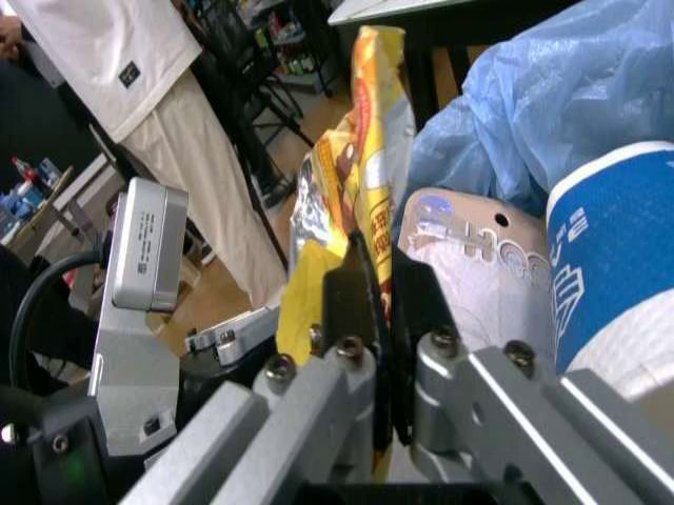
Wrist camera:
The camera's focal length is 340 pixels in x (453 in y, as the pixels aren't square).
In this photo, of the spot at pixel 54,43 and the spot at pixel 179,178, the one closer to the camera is the spot at pixel 54,43.
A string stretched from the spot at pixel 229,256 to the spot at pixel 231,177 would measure 20 centimeters.
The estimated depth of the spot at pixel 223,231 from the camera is 110 centimeters.
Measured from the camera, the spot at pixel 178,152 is 97 centimeters away.
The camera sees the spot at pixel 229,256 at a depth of 114 centimeters.
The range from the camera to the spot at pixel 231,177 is 107 centimeters.
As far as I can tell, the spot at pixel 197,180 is 102 centimeters from the camera.
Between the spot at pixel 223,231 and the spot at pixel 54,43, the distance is 54 centimeters.
